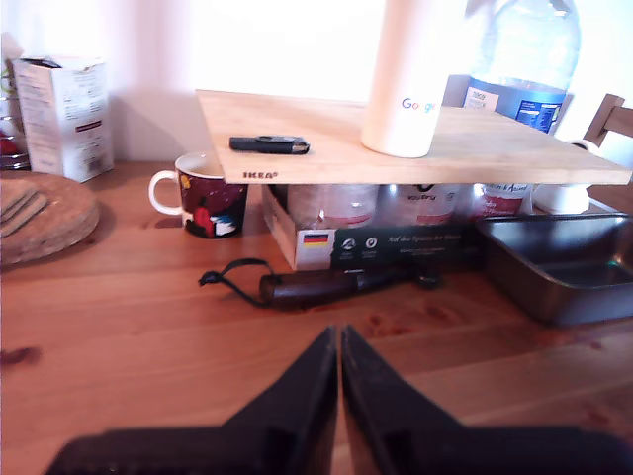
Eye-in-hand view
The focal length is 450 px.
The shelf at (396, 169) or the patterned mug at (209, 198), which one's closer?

the shelf

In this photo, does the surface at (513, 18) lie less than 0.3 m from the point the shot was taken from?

no

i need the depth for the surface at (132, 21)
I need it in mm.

618 mm

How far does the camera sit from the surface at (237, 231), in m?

0.536 m

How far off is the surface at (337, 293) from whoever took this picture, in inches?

17.4 in

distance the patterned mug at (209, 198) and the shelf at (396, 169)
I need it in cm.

21.0 cm

